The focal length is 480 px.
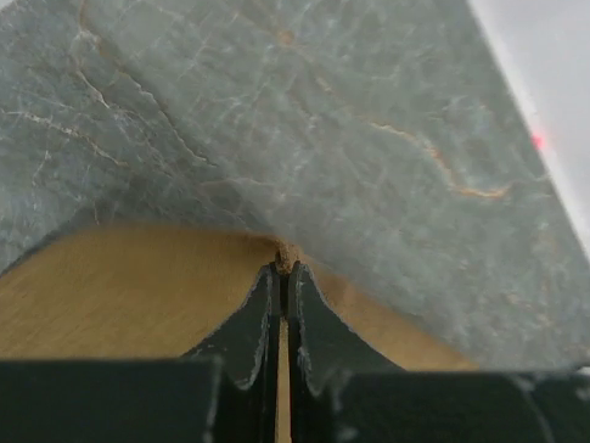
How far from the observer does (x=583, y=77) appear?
407 mm

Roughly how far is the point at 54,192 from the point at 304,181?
160 mm

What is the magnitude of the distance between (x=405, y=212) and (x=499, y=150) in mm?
130

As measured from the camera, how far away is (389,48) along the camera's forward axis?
14.45 inches

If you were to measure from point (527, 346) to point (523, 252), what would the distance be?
0.100 metres

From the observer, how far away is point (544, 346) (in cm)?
50.7

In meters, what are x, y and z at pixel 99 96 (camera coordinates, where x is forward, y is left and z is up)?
(0.262, 0.109, 0.069)

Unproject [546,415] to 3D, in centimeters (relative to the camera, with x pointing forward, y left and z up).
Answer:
(3.2, -1.7, -1.3)

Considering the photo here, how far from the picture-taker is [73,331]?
0.259 meters

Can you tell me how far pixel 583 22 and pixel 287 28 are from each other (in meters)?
0.242

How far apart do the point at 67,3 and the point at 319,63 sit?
16.2 centimetres

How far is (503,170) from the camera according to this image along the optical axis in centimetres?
44.9

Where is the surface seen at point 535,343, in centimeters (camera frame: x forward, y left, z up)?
(49.8, -25.2, -12.8)

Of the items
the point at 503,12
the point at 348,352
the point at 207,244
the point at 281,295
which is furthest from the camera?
the point at 503,12

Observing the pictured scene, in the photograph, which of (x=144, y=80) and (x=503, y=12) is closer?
(x=144, y=80)

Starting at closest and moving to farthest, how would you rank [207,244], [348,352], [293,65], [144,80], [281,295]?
[348,352], [281,295], [144,80], [207,244], [293,65]

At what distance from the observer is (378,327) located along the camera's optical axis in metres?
0.379

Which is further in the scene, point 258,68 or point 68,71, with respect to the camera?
point 258,68

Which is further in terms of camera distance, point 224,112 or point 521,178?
point 521,178

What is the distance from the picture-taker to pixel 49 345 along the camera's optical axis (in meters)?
0.253

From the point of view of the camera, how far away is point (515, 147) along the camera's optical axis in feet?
1.496

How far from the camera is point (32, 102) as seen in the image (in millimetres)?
245

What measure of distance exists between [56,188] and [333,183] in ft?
0.601
